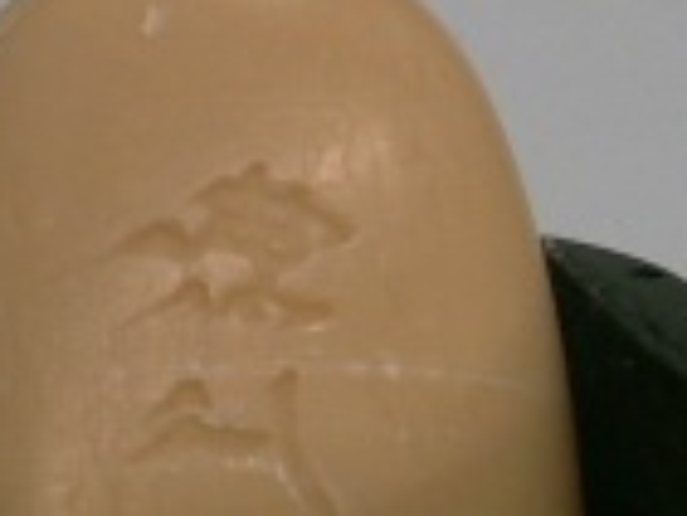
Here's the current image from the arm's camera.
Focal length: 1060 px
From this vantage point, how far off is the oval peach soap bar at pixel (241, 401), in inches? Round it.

~3 in.

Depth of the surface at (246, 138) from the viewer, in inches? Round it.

~3 in.

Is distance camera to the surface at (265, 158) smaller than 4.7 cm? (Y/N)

N.

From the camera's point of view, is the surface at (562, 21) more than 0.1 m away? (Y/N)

Y.

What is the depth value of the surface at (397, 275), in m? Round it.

~0.08 m.

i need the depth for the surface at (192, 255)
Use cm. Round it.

~8 cm.

